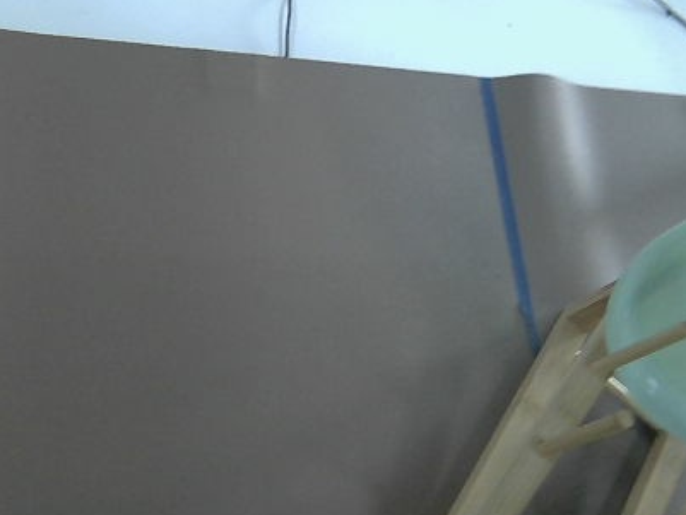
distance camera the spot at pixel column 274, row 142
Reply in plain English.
The distance between the lens and the spot at pixel column 274, row 142 is 0.570 m.
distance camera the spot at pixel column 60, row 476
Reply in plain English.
The distance between the lens and the spot at pixel column 60, row 476 is 0.448 m.
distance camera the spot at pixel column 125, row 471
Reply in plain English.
The distance between the lens and the spot at pixel column 125, row 471 is 0.460 m.
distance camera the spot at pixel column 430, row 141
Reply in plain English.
The distance between the lens and the spot at pixel column 430, row 141 is 0.613 m.
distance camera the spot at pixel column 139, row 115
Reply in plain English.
The distance between the lens and the spot at pixel column 139, row 115 is 0.545 m.
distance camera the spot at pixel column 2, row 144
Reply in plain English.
The distance between the lens and the spot at pixel column 2, row 144 is 0.507 m.
